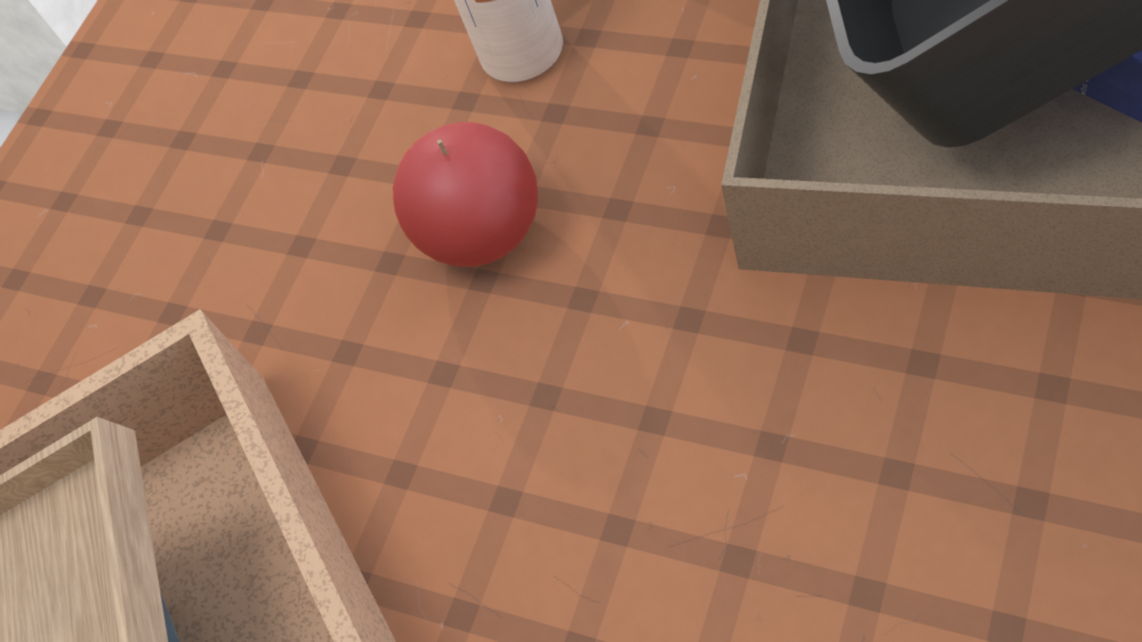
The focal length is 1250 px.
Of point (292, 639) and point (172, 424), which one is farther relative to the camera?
point (172, 424)

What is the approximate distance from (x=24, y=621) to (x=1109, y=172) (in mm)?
564

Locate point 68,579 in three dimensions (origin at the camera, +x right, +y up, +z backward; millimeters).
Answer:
(-222, -114, -555)

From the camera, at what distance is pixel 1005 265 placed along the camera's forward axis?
23.80 inches

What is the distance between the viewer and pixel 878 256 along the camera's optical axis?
2.043 ft

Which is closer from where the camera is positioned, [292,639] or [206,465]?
[292,639]

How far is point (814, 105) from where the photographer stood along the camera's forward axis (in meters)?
0.703

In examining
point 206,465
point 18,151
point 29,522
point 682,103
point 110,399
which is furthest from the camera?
point 18,151

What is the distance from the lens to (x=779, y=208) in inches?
23.86

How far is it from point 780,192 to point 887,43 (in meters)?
0.115

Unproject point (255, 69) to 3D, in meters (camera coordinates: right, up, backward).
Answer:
(-0.207, 0.166, -0.824)

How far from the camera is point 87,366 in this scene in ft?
2.388

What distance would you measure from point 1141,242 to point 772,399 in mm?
183

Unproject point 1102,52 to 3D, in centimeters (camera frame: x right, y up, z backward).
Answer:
(23.9, 12.1, -56.3)

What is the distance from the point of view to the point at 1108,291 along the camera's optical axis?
0.604 metres

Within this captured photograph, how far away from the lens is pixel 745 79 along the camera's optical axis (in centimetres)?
63.0

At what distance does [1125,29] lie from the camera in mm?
553

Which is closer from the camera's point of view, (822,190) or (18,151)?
(822,190)

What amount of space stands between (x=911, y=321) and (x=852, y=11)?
15.7 centimetres

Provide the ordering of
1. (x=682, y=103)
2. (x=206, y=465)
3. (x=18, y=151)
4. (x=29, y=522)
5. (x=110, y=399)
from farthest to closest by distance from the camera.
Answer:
(x=18, y=151) → (x=682, y=103) → (x=206, y=465) → (x=110, y=399) → (x=29, y=522)

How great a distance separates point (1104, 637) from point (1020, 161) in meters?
0.250

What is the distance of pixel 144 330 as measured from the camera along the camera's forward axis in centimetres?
73.3

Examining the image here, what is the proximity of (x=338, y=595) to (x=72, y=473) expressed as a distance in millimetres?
144
